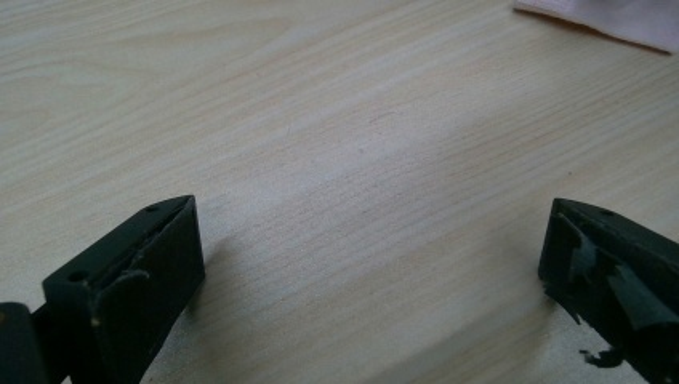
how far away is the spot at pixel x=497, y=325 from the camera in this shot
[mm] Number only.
90
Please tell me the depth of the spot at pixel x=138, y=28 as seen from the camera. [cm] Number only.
14.0
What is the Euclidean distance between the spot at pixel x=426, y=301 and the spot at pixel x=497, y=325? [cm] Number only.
1.9
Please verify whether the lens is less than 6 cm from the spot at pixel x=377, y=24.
no
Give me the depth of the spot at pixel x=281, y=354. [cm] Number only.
8.8
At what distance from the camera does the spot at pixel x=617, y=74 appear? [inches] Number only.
5.0
